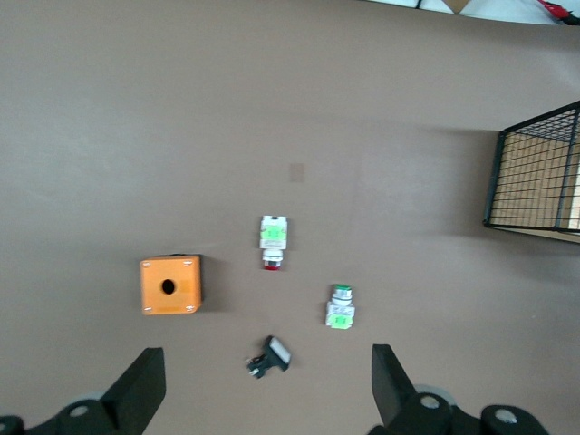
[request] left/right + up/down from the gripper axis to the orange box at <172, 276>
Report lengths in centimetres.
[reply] 16 centimetres left and 4 centimetres down
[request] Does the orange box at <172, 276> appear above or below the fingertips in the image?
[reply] above
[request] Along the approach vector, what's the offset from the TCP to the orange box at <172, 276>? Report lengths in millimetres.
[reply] 321 millimetres
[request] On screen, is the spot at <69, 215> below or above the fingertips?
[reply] above
